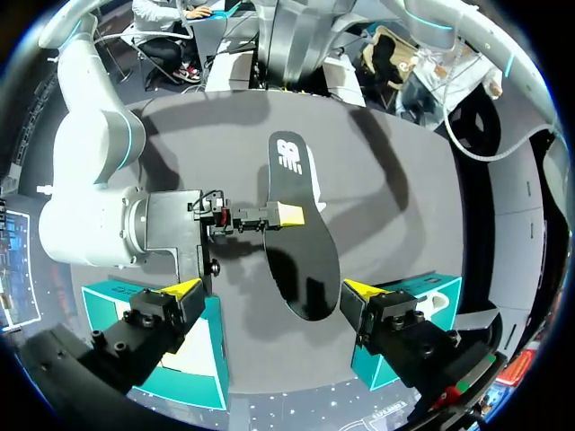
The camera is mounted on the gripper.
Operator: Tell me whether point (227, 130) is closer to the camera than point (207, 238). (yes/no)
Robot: no
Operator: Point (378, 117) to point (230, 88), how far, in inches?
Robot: 26.3
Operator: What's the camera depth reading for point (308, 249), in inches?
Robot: 8.8
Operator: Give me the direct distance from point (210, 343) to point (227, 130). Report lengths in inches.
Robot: 20.7
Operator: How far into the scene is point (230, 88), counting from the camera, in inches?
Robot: 28.9
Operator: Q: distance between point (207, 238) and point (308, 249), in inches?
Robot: 4.6
